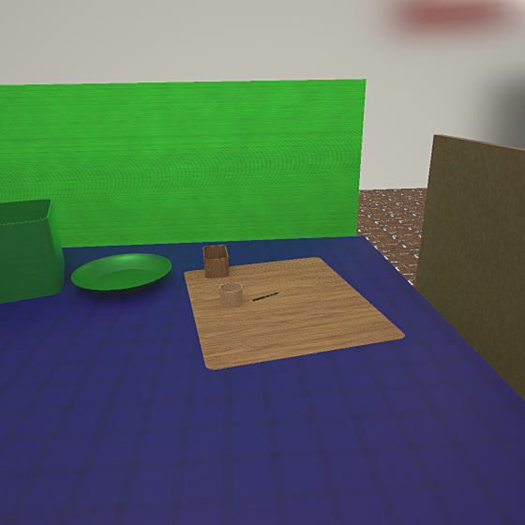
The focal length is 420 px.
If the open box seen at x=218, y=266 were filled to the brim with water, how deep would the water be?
About 4.5 cm
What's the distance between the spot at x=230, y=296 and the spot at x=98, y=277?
About 36.2 cm
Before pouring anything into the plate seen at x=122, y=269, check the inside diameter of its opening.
About 21.6 cm
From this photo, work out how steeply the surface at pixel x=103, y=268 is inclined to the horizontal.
About 30°
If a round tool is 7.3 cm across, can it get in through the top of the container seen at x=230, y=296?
No
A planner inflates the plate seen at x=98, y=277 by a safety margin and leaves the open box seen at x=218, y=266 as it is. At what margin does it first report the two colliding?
About 7.6 cm
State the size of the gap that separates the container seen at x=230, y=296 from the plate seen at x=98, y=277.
About 15.2 cm
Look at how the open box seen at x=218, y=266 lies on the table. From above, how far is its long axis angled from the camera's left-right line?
About 81°
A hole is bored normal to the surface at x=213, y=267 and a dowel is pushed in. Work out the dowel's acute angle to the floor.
About 0°
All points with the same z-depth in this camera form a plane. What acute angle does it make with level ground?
About 69°
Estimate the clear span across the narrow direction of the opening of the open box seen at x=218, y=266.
About 5.3 cm
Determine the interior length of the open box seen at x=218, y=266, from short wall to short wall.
About 9.4 cm
